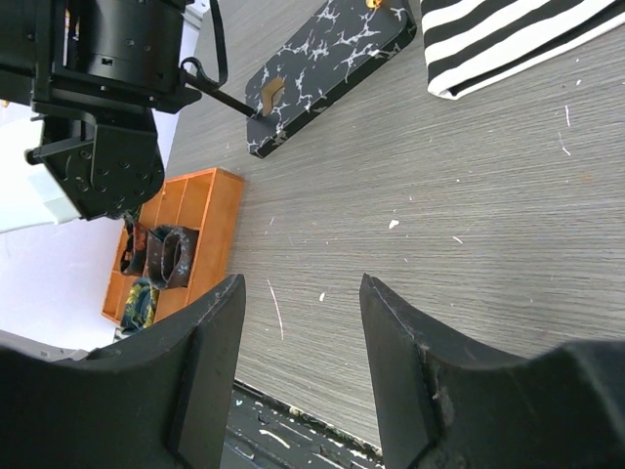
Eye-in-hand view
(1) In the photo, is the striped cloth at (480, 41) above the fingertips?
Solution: Yes.
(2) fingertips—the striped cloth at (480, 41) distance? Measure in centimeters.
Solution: 28.7 centimeters.
